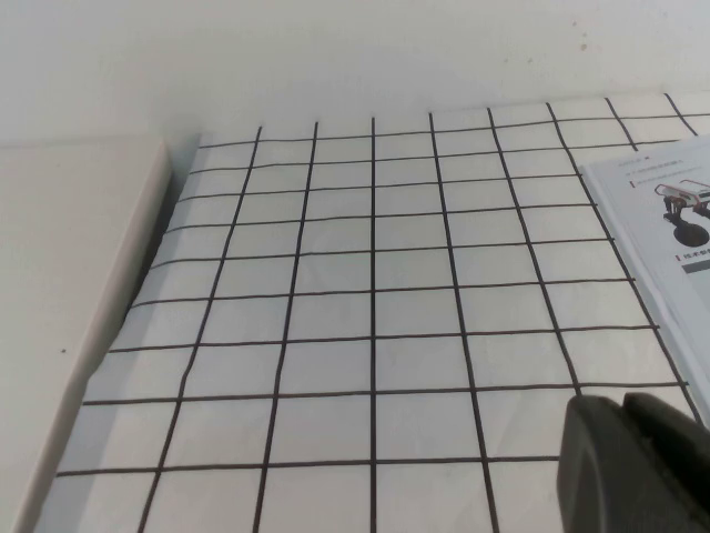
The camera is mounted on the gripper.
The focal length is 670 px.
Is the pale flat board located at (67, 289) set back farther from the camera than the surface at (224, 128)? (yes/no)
no
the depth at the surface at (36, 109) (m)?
roughly 0.460 m
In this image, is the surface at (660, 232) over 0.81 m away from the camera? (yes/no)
no
